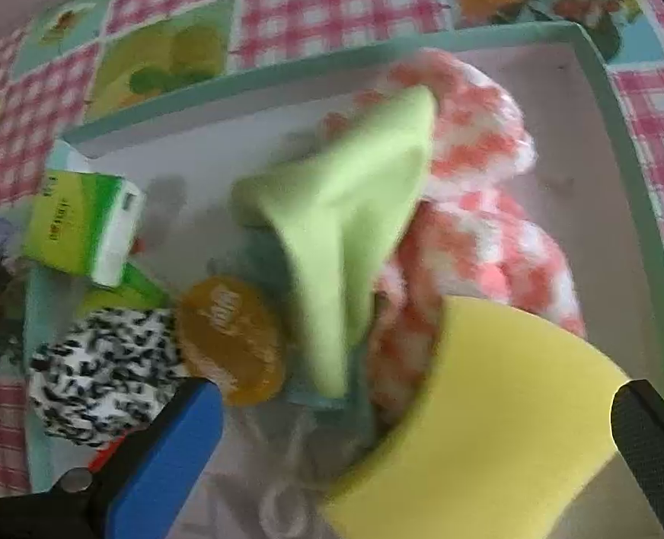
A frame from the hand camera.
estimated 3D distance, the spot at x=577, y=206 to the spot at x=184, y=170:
7.6 inches
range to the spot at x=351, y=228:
6.0 inches
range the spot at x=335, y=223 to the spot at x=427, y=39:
4.5 inches
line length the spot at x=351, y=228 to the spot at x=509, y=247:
2.1 inches
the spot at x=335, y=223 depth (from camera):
5.1 inches
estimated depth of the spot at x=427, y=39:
7.4 inches
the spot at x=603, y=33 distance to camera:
7.7 inches
